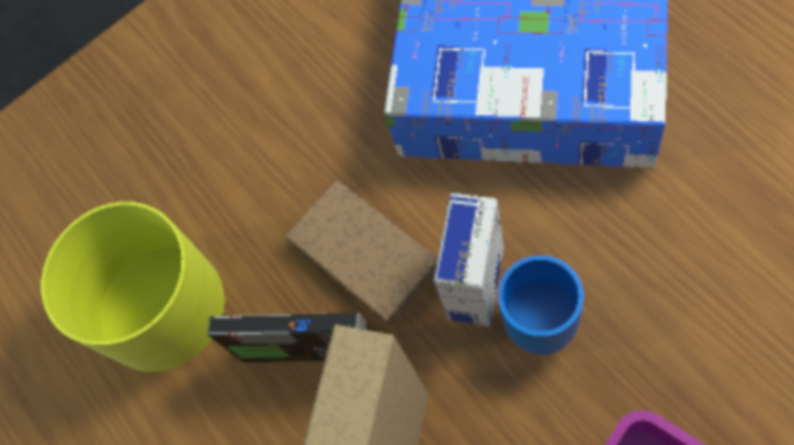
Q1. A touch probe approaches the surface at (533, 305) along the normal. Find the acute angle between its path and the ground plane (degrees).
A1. 90 degrees

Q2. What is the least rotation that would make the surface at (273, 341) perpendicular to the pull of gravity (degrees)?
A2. 88 degrees

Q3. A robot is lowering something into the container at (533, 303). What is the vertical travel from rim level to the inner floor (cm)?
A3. 2.4 cm

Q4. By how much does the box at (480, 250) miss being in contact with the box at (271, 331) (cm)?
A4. 3.0 cm

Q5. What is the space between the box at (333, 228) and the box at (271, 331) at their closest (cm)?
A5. 0.8 cm

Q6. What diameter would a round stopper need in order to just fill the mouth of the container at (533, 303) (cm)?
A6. 2.8 cm

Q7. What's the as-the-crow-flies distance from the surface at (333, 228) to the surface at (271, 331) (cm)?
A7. 6.5 cm

